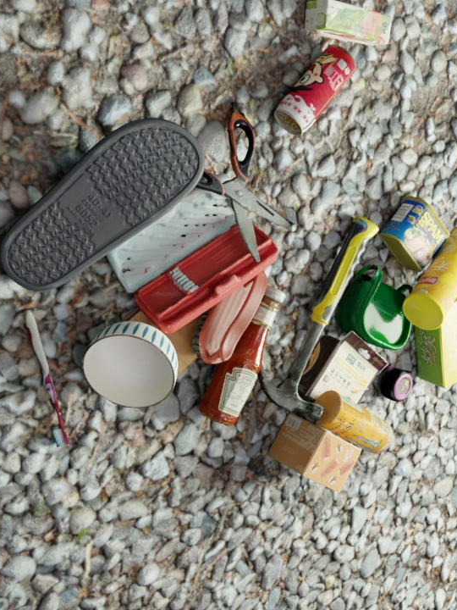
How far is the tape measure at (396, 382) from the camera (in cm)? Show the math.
Edges: (379, 383), (414, 383)
True size ≈ 6.1 cm
Size in pixels = 414 − 379 = 35 px
Focal length ≈ 780 px
Depth = focal length × true size ÷ size in pixels = 780 × 6.1 ÷ 35 = 135.9 cm
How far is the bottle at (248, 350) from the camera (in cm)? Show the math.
Edges: (277, 288), (214, 420)
True size ≈ 21.0 cm
Size in pixels = √((277 − 214)² + (420 − 288)²) = 146 px
Depth = focal length × true size ÷ size in pixels = 780 × 21.0 ÷ 146 = 112.2 cm
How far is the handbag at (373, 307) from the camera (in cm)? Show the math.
Edges: (341, 297), (410, 331)
True size ≈ 12.6 cm
Size in pixels = √((410 − 341)² + (331 − 297)²) = 77 px
Depth = focal length × true size ÷ size in pixels = 780 × 12.6 ÷ 77 = 127.6 cm
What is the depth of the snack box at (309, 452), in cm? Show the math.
Edges: (277, 432), (350, 472)
True size ≈ 13.0 cm
Size in pixels = √((350 − 277)² + (472 − 432)²) = 83 px
Depth = focal length × true size ÷ size in pixels = 780 × 13.0 ÷ 83 = 122.2 cm
